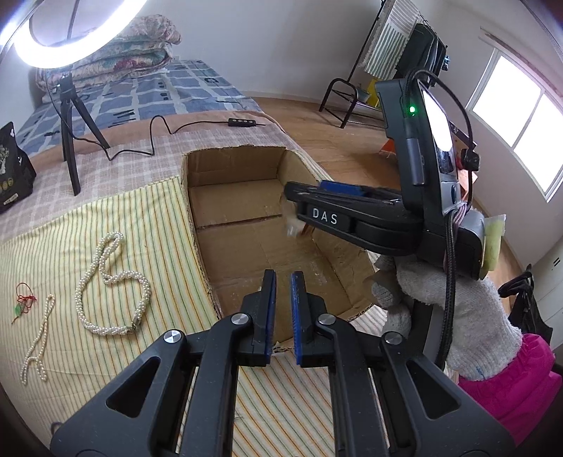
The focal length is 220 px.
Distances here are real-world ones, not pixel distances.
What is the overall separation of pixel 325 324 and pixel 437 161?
3.52 inches

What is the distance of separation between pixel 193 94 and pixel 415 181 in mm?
778

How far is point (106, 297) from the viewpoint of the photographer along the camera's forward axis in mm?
170

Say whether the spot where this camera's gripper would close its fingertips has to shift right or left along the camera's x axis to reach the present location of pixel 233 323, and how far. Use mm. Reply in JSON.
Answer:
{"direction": "left", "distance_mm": 18}

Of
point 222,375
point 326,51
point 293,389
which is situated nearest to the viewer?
point 222,375

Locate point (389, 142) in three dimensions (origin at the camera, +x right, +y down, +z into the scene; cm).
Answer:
(79.8, -59.3, 140.4)

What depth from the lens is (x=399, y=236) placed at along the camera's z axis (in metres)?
0.09

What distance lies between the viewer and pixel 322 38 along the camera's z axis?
1.35m

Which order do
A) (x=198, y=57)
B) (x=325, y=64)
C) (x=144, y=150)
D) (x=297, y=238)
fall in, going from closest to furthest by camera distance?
1. (x=297, y=238)
2. (x=144, y=150)
3. (x=198, y=57)
4. (x=325, y=64)

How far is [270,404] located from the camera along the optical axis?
0.16m

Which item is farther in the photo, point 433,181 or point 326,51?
point 326,51

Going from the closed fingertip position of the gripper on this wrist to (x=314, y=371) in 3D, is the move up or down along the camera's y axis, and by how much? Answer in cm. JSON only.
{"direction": "down", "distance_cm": 12.6}

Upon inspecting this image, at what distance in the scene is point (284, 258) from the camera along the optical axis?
271 mm

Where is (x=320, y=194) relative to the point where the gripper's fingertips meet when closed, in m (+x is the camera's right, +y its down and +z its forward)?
(0.024, -0.052, 0.005)

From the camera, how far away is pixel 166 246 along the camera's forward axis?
0.24 m

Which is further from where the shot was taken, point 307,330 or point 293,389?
point 293,389

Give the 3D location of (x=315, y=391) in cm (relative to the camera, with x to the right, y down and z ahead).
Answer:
(3.5, 17.9, 17.5)

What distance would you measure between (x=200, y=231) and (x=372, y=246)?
8.55 inches

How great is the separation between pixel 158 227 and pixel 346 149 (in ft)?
4.49

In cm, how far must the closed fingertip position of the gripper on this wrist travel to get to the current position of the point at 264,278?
2.4

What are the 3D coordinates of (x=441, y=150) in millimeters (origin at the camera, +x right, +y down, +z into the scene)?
(81, -37, 84)

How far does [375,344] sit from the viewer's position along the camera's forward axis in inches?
2.60

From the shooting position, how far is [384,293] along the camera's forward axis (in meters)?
0.12

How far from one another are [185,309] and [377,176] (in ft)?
4.34

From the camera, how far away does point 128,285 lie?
0.19 meters

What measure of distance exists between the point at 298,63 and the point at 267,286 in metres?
1.99
